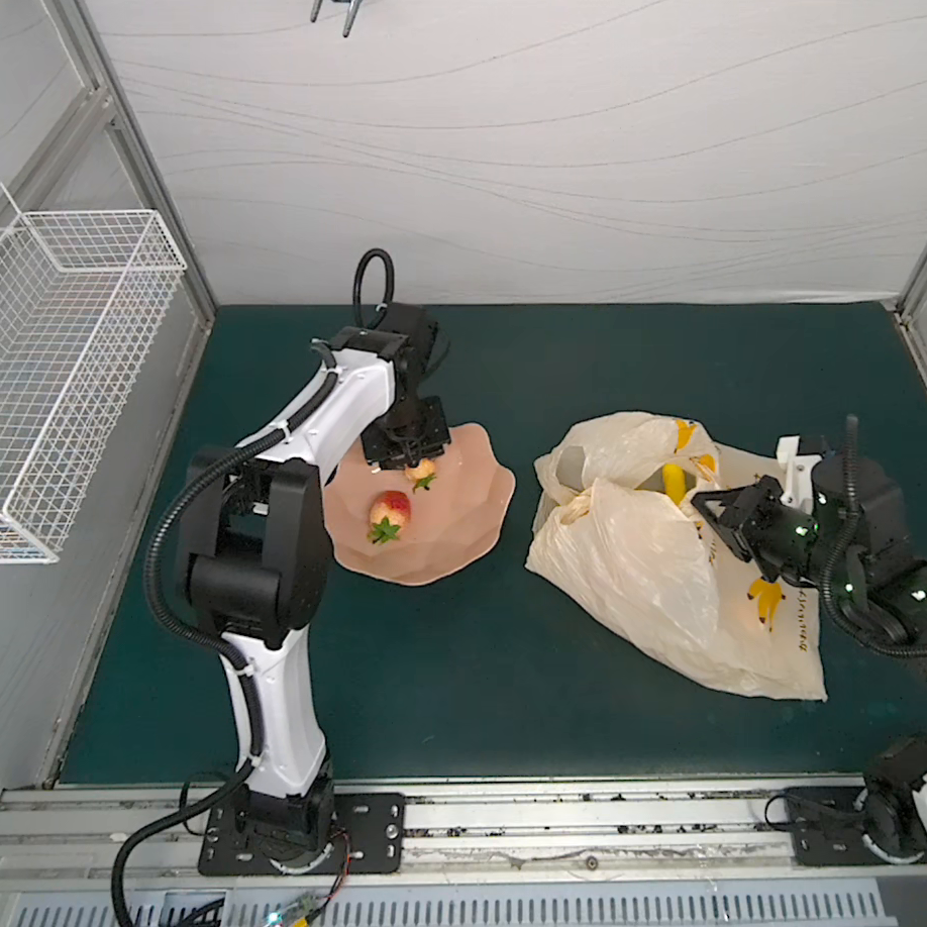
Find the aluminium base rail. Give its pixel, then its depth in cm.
(712, 834), 76.6 cm
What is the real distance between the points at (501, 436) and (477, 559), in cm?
18.4
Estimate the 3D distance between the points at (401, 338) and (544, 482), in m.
0.353
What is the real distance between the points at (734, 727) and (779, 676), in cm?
8.3
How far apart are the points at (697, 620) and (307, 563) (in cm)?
41.8
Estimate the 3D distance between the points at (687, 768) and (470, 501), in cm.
40.7
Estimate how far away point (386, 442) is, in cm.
85.3
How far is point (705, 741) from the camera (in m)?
0.821
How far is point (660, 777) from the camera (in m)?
0.798
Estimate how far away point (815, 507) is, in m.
0.627
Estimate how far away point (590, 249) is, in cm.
119.7
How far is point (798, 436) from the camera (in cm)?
77.1
